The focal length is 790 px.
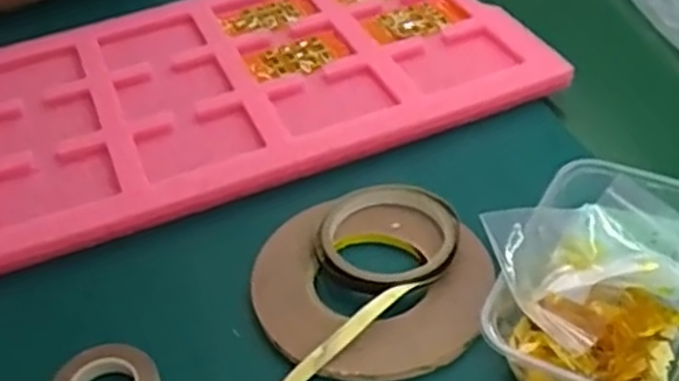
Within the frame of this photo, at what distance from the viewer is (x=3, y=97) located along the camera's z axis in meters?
0.724

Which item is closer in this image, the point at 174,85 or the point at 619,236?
the point at 619,236

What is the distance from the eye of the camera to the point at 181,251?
0.555m

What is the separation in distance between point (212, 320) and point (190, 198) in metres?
0.112

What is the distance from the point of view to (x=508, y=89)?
0.636 metres

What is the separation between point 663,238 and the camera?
482mm

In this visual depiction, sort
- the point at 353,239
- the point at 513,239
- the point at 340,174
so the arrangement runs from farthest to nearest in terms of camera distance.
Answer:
the point at 340,174 → the point at 353,239 → the point at 513,239

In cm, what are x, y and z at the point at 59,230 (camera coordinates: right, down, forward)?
(-20.3, 2.9, 56.3)

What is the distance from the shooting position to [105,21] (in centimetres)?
78.0

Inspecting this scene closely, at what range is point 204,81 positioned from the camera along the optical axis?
2.327 ft

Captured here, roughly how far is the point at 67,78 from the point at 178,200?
0.756ft

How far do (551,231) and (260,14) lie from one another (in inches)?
16.43

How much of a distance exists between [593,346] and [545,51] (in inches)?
12.04

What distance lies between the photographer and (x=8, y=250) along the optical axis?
551 mm

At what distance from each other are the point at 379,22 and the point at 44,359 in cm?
43.8

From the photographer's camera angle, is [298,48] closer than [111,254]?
No

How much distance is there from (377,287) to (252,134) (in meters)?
0.196

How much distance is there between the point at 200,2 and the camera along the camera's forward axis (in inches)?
31.73

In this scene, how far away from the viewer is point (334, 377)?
462 millimetres

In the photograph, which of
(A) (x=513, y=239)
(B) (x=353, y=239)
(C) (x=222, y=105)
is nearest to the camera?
(A) (x=513, y=239)

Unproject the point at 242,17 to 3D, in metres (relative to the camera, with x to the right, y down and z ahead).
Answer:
(-0.099, -0.176, 0.795)

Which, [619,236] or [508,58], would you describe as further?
[508,58]

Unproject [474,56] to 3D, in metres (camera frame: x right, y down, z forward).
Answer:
(0.115, -0.115, 0.678)
